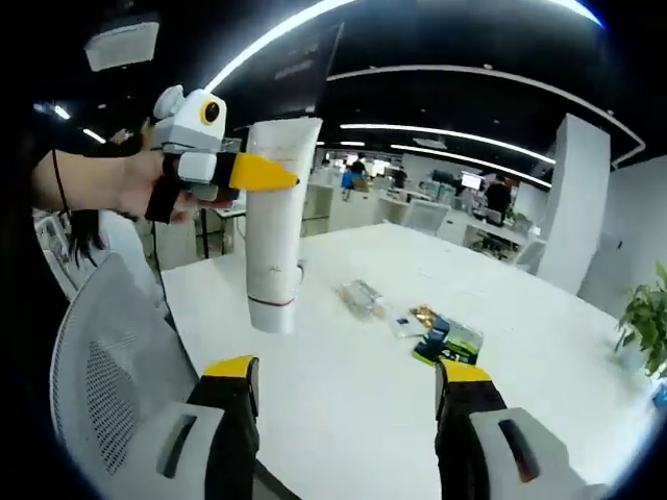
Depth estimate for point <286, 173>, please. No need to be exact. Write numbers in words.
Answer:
one hundred forty-three millimetres
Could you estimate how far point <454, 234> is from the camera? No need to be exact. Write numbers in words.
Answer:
two thousand two hundred seventy-two millimetres
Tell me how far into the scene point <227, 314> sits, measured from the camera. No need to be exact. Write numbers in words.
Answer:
three hundred fifty-five millimetres
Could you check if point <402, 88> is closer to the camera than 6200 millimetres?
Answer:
yep
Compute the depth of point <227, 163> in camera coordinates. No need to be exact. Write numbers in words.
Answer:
one hundred thirty-five millimetres
